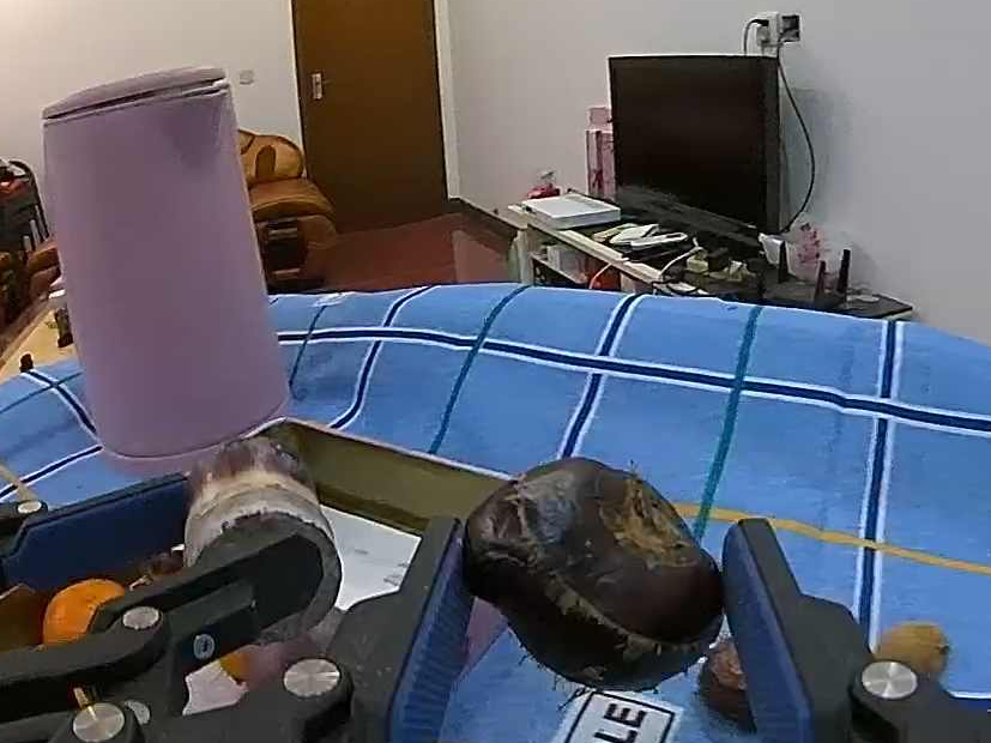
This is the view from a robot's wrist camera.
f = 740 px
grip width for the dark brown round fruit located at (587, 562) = 4.0cm
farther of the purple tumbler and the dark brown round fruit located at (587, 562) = The purple tumbler
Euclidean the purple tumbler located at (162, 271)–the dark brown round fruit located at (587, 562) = 34.6cm
